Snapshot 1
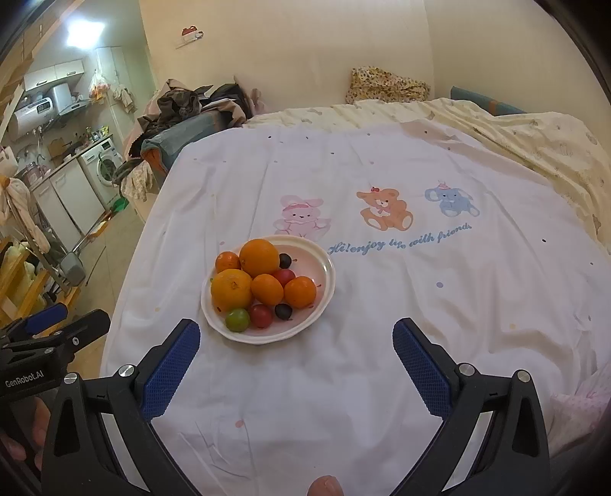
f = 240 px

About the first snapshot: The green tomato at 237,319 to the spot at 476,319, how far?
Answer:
Taking depth into account, the green tomato at 237,319 and the spot at 476,319 are 313 millimeters apart.
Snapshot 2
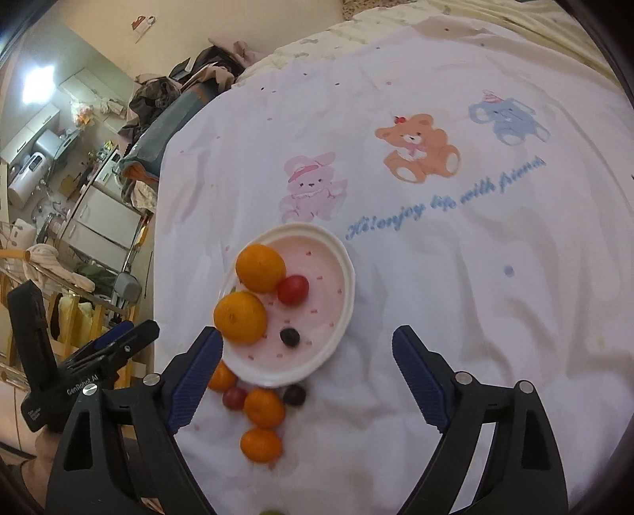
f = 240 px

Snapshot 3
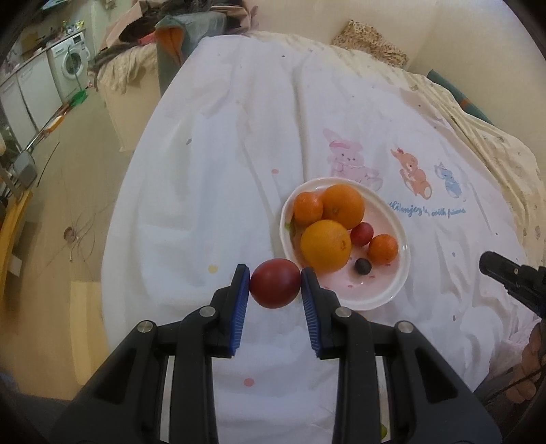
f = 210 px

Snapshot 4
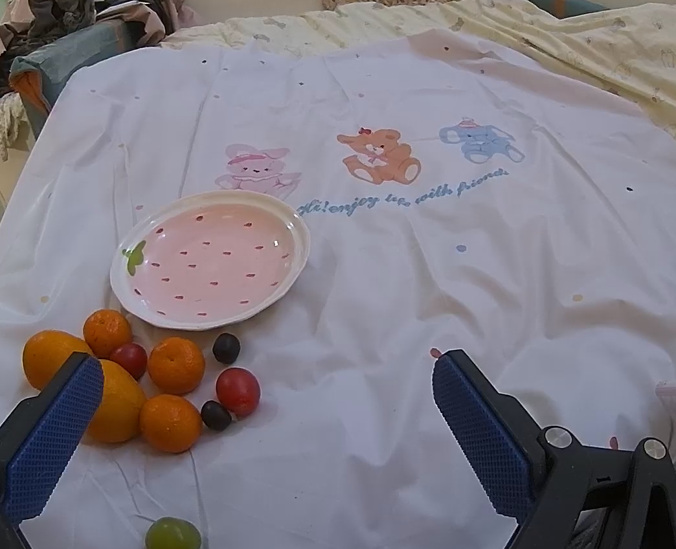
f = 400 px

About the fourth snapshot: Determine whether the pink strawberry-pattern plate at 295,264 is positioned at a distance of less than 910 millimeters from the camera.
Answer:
Yes.
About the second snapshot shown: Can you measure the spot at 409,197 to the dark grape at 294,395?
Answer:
The direct distance between the spot at 409,197 and the dark grape at 294,395 works out to 248 millimeters.
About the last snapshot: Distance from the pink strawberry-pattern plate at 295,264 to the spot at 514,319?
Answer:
The distance separating the spot at 514,319 and the pink strawberry-pattern plate at 295,264 is roughly 205 millimeters.
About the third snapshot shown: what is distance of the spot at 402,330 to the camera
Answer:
The camera sees the spot at 402,330 at a depth of 60 millimeters.
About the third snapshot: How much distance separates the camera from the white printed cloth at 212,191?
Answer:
The z-distance from the camera to the white printed cloth at 212,191 is 257 millimeters.
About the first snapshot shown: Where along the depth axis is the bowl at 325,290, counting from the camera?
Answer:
The photo places the bowl at 325,290 at a depth of 313 millimeters.
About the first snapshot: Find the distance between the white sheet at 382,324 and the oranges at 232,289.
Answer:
distance from the white sheet at 382,324 to the oranges at 232,289 is roughly 197 millimeters
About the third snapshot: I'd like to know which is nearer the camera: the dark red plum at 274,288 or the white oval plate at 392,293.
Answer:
For the dark red plum at 274,288 versus the white oval plate at 392,293, closer to the camera is the dark red plum.
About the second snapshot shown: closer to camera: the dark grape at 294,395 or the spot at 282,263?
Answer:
Between the dark grape at 294,395 and the spot at 282,263, the lens is nearest to the dark grape at 294,395.
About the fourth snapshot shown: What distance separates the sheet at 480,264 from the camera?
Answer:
As far as I can tell, the sheet at 480,264 is 368 millimeters from the camera.
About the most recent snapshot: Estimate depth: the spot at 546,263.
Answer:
As far as I can tell, the spot at 546,263 is 358 millimeters from the camera.
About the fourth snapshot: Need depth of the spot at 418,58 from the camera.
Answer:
The distance from the camera to the spot at 418,58 is 813 millimeters.
